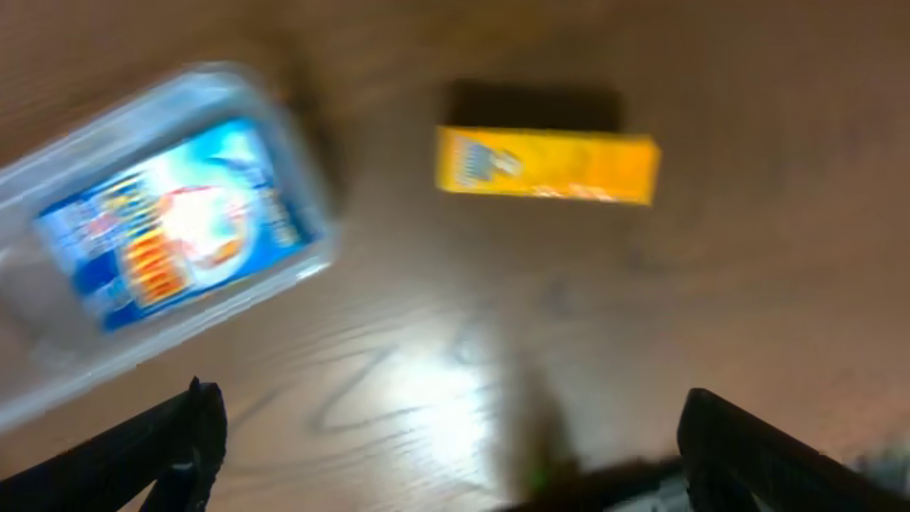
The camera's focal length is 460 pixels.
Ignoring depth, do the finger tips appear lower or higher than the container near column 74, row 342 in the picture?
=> lower
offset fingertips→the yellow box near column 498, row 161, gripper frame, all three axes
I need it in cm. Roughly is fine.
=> 3 cm to the right; 0 cm up; 23 cm forward
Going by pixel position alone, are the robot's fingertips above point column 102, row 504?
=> yes
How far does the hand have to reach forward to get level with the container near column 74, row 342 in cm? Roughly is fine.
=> 25 cm
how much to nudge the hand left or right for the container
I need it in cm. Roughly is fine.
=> 32 cm to the left
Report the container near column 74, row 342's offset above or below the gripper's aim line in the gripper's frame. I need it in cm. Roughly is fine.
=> 16 cm down
